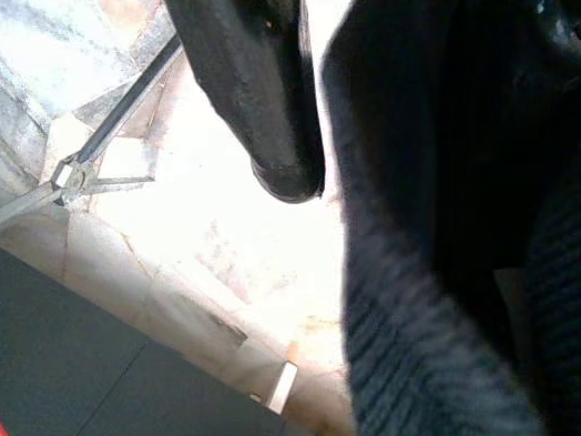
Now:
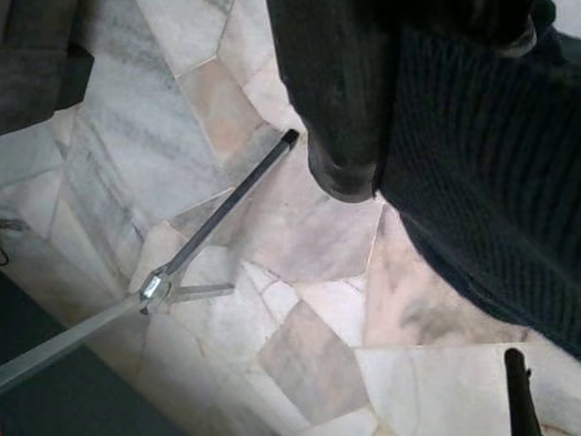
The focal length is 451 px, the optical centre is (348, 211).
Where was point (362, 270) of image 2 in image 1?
hidden
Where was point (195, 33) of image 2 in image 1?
hidden
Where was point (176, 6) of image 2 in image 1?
hidden
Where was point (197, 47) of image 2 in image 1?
hidden
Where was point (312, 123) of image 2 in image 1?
on the gripper
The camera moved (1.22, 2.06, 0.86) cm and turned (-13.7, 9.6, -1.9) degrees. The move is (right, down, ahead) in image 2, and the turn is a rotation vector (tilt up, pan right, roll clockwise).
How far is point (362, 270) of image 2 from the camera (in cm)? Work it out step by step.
Same point in image 1: hidden, so can't triangulate
Depth by eye ≈ 97.8 cm
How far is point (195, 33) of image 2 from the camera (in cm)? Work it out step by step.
Same point in image 1: hidden, so can't triangulate
Depth by eye ≈ 92.4 cm
